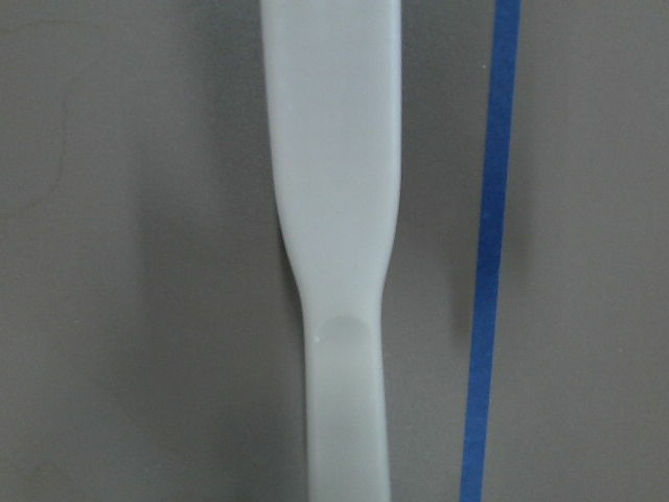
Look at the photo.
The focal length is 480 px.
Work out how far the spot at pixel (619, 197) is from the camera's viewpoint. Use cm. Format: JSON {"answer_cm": 20.1}
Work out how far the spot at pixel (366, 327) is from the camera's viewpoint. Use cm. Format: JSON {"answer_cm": 14.3}
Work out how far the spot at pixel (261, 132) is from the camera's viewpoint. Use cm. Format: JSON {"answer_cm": 18.8}
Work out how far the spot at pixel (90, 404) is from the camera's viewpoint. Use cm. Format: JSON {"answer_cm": 20.2}
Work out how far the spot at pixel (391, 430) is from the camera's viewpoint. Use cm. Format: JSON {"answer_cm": 21.1}
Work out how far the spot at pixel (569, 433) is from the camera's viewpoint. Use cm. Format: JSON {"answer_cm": 21.7}
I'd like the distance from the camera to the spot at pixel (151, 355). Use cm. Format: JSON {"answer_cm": 20.0}
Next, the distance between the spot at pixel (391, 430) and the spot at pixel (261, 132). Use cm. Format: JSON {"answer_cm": 13.7}
